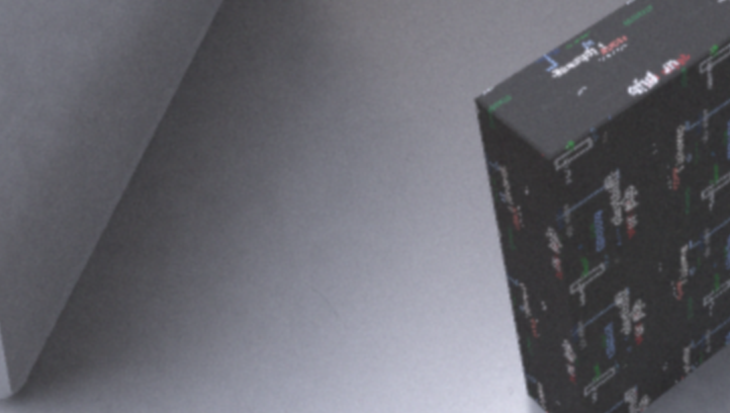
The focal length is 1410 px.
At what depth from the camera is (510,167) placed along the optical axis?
1.422 feet

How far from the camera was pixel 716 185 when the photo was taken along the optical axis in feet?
1.538

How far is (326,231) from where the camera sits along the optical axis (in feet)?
2.040

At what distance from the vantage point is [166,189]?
658 millimetres

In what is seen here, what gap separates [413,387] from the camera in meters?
0.557

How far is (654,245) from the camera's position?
466 mm
